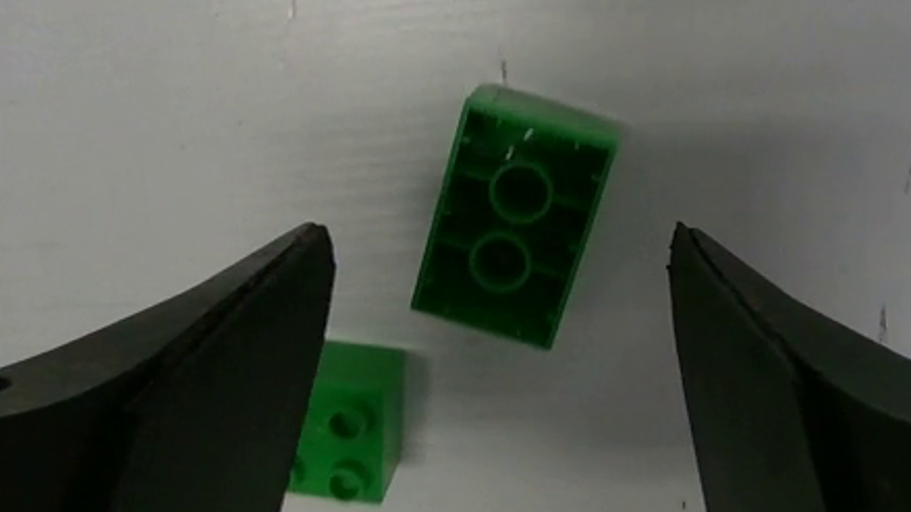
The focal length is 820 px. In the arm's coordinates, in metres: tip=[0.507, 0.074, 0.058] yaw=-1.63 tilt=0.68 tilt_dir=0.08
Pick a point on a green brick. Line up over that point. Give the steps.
Green brick: pixel (530, 156)
Where the gripper would land: (512, 220)
Offset right in the picture ≈ 0.003 m
Offset up in the picture ≈ 0.013 m
Picture right, in the arm's axes = (cos(yaw), sin(yaw)) = (cos(-1.63), sin(-1.63)) = (-0.059, -0.998)
Picture up, in the arm's axes = (-sin(yaw), cos(yaw)) = (0.998, -0.059)
Move = offset right × picture right + offset up × picture up = 0.003 × (-0.059, -0.998) + 0.013 × (0.998, -0.059) = (0.013, -0.004) m
Target = tip + move = (0.507, 0.074) + (0.013, -0.004) = (0.520, 0.070) m
Distance to move = √(0.013² + (-0.004)²) = 0.014 m
Lined up before the move (within 0.02 m)? 0.014 < 0.02, so yes
